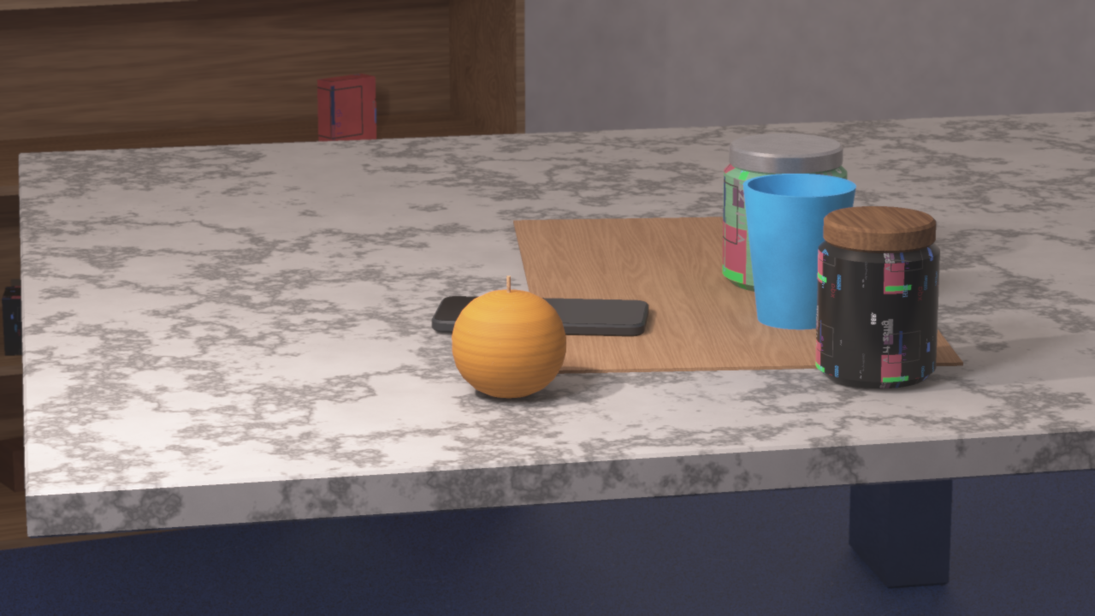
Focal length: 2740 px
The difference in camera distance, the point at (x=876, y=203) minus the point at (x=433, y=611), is -0.93 metres.
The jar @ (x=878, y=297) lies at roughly 1.69 metres from the camera.
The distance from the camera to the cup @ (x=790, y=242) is 1.82 metres.
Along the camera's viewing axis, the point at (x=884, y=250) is 1.68 metres out.
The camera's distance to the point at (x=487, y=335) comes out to 1.66 metres.
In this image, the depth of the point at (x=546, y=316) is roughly 1.68 metres.
